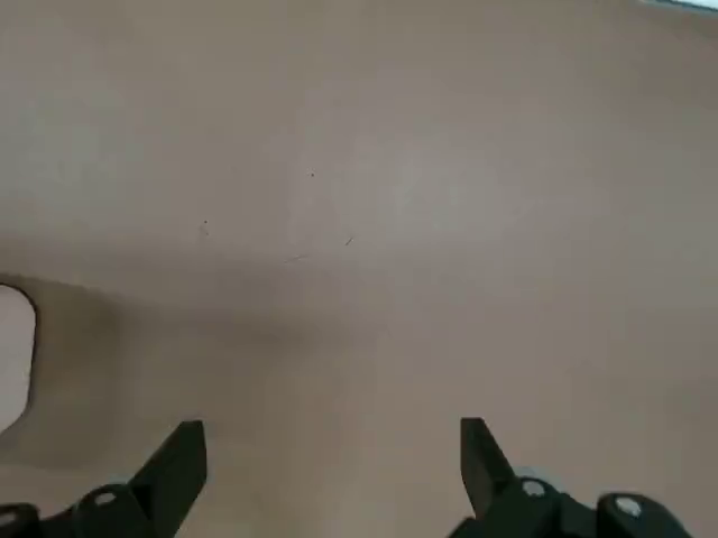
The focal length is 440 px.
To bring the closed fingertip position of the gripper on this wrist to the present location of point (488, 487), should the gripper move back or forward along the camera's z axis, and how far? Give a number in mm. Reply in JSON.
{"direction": "back", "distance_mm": 48}

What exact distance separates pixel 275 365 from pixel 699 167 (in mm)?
662

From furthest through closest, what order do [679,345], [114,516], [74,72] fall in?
[679,345]
[74,72]
[114,516]

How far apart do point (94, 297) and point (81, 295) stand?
0.060 feet

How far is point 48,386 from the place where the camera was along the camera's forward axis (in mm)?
603

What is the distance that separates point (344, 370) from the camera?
62.3 centimetres

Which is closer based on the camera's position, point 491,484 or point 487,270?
point 491,484

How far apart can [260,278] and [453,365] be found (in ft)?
0.99

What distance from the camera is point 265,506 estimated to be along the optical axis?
0.64m

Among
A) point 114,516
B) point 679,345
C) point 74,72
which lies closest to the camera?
point 114,516

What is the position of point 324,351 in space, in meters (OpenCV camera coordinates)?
(-0.051, 0.115, 0.619)

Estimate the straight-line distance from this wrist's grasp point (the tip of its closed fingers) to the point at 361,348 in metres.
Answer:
0.47

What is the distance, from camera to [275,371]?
2.031ft

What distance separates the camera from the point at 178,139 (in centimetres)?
57.5

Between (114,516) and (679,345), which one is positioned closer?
(114,516)

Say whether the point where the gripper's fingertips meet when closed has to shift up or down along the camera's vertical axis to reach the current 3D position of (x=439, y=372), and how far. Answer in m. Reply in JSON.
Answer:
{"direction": "down", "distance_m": 0.092}

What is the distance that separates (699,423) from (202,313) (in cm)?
75.1

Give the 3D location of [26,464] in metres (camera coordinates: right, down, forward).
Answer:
(-0.474, 0.275, 0.613)

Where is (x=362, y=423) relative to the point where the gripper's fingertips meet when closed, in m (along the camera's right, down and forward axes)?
(0.012, 0.168, 0.477)

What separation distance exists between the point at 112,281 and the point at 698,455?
89.4cm

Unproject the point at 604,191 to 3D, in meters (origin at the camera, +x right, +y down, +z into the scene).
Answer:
(0.342, -0.112, 0.606)

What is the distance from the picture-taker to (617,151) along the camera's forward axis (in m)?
0.60

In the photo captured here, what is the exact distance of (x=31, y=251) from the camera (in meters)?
0.58

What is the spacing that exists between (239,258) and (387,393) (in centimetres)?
28.6

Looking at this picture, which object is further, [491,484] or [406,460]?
[406,460]

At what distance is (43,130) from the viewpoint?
56.6 centimetres

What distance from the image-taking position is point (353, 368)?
0.62 m
